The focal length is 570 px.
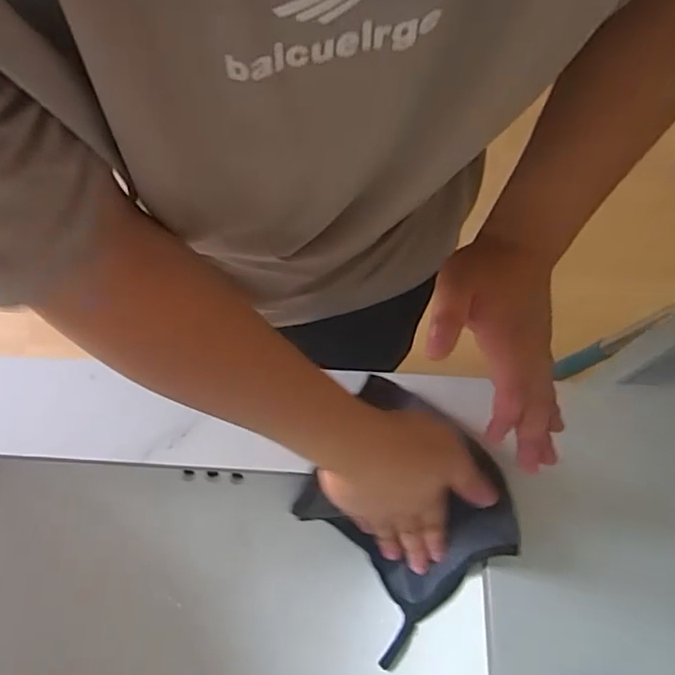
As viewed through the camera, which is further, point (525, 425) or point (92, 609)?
point (92, 609)

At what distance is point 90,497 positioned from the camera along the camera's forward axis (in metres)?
0.48

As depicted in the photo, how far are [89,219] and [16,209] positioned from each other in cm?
3.2

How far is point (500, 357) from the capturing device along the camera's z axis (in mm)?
403

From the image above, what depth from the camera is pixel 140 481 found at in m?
0.51

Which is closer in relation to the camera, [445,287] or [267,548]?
[445,287]

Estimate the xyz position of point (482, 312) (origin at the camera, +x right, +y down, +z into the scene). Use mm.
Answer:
(91, -13, 402)

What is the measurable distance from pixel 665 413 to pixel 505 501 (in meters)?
0.16

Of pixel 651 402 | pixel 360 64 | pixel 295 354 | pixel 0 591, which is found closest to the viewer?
pixel 360 64

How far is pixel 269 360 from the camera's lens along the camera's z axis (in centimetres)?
36.7

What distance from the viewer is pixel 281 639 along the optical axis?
1.615ft

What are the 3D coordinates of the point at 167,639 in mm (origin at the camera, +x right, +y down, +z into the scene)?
(-158, 282, 476)

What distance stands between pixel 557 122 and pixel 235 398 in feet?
0.90

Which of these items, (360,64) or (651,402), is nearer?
(360,64)

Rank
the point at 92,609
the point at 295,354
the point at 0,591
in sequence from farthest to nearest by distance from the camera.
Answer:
the point at 92,609 > the point at 0,591 > the point at 295,354

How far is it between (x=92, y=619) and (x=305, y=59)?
46.5cm

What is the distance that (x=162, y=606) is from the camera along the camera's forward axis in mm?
485

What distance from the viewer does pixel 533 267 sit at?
426mm

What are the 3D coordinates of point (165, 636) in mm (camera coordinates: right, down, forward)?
(-159, 279, 476)

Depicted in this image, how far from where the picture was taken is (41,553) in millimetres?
444

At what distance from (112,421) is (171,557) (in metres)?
0.15

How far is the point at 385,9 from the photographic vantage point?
0.24 metres

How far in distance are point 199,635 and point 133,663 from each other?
65 mm
